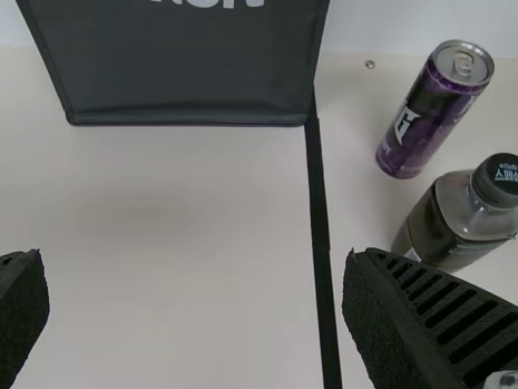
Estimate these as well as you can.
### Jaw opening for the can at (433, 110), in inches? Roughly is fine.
2 in

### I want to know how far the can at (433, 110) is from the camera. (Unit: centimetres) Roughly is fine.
Looks like 41 cm.

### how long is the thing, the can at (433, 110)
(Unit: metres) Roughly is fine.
close to 0.16 m

